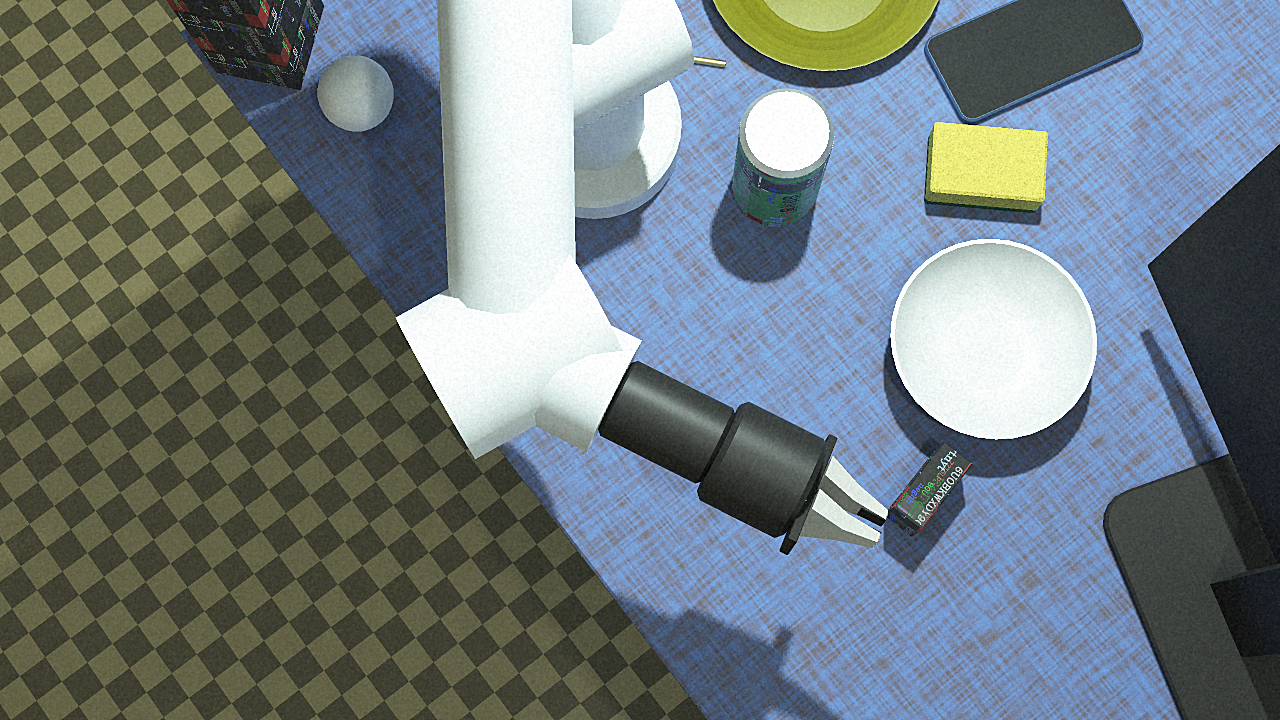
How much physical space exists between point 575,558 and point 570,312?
3.902ft

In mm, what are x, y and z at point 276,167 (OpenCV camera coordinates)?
(-501, -265, 2229)

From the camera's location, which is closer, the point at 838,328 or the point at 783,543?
the point at 783,543

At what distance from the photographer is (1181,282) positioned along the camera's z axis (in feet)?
3.600

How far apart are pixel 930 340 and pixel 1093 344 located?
118 mm

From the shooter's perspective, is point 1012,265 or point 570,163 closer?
point 570,163

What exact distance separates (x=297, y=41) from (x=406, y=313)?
1.129ft

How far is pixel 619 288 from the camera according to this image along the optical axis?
1224 millimetres

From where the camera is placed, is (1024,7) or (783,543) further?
(1024,7)

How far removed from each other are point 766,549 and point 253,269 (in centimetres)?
121.8

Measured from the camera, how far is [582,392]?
37.93 inches

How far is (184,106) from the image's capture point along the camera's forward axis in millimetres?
2249

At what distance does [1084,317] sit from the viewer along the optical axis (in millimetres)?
1176

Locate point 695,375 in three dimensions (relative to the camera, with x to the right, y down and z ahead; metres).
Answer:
(0.041, 0.012, 1.209)

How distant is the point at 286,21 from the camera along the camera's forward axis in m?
1.191

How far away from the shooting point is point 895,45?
1.239 metres

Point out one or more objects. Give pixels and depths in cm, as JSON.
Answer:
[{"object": "ball", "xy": [355, 93], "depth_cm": 120.2}, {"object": "bowl", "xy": [993, 339], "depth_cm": 120.8}]

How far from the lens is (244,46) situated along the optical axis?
1.192 meters
